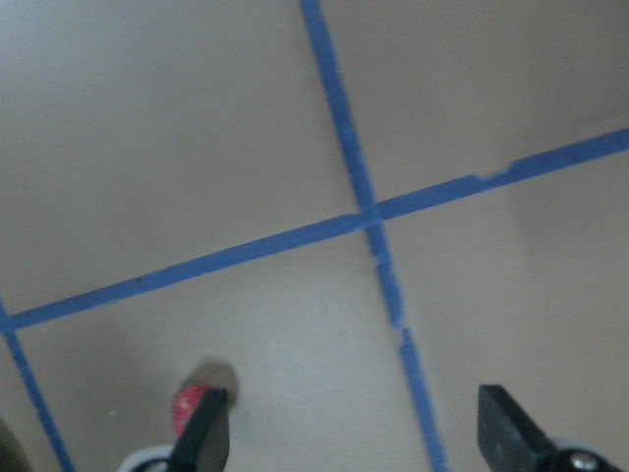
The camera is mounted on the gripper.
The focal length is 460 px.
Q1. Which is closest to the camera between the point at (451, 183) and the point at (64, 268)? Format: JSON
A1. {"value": "point at (451, 183)"}

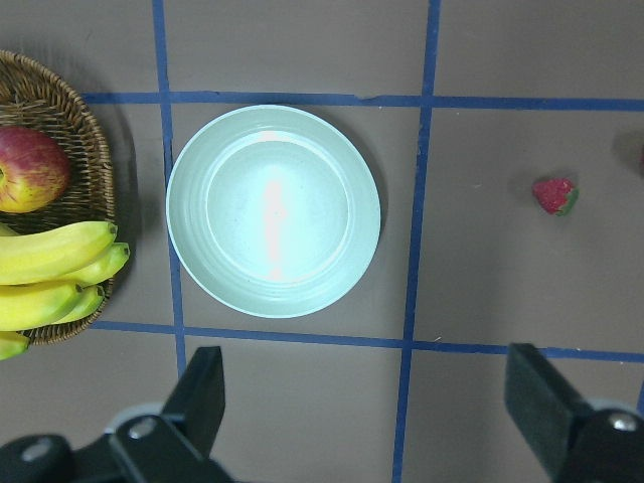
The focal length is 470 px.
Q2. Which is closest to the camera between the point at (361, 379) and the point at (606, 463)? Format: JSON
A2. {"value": "point at (606, 463)"}

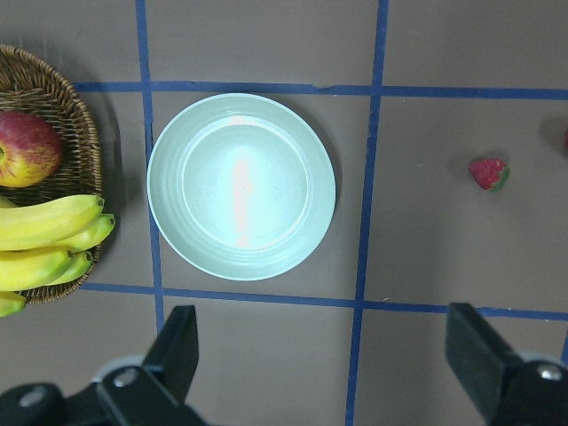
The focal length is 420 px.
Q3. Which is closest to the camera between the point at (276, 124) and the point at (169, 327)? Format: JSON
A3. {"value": "point at (169, 327)"}

